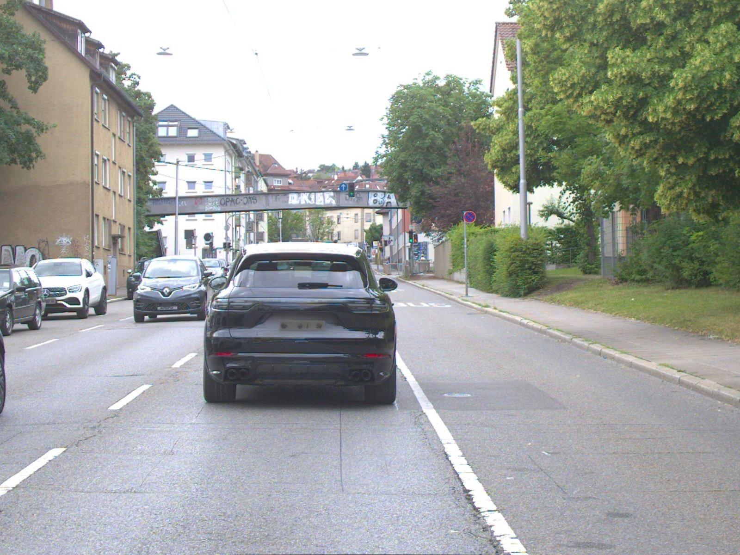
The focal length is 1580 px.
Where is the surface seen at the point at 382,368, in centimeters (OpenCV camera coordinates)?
(12, 87, 1530)

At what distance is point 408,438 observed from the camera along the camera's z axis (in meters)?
13.5

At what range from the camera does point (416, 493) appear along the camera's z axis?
34.4 ft

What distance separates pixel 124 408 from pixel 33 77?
2204 inches

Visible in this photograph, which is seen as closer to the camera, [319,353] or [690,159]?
[319,353]

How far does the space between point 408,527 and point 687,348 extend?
1526 cm

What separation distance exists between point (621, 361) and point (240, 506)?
13933mm

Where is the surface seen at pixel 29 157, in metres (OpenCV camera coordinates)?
(-14.47, -5.05, 67.12)

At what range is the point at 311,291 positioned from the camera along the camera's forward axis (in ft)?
49.8

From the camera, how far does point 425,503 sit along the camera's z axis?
10079 millimetres

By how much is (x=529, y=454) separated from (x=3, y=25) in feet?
184

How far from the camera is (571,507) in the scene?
993cm

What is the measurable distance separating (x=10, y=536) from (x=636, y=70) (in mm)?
18958

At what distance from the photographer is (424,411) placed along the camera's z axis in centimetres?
1591

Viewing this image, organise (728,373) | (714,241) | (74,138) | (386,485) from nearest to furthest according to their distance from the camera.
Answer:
1. (386,485)
2. (728,373)
3. (714,241)
4. (74,138)

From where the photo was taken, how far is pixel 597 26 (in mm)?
28167

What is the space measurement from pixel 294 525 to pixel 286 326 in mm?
5968

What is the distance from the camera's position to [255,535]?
8.85m

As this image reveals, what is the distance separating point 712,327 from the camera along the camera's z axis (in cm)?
2747

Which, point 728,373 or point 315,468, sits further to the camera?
point 728,373

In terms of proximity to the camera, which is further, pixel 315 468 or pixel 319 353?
pixel 319 353

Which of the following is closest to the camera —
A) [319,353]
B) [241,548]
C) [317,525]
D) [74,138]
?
[241,548]

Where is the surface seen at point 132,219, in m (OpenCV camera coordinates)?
(-11.72, -2.82, 77.87)
